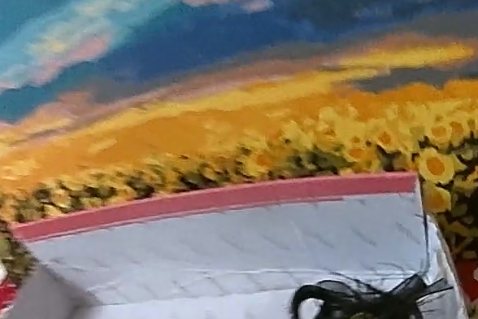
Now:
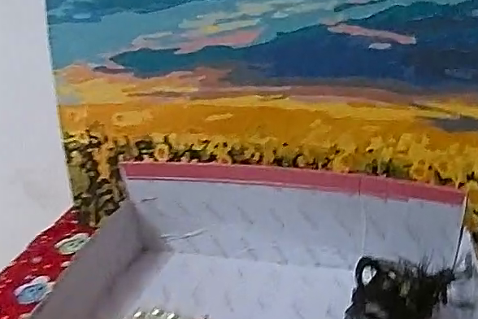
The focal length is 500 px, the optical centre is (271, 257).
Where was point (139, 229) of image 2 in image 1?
[61, 288]
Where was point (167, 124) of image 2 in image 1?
[56, 167]
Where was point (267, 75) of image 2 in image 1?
[137, 82]
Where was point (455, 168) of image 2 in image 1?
[401, 136]
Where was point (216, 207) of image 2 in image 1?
[128, 252]
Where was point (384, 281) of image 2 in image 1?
out of view
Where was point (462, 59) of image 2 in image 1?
out of view
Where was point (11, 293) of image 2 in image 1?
out of view
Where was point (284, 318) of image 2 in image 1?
out of view
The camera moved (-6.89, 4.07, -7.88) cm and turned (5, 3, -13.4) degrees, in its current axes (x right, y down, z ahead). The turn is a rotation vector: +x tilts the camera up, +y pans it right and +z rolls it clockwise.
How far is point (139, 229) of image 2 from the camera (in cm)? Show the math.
Match in image 1: (61, 288)
Lens distortion: too large to triangulate
Depth ≈ 43.4 cm
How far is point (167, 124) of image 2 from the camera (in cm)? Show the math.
Match in image 1: (56, 167)
Lens distortion: too large to triangulate
Depth ≈ 41.0 cm
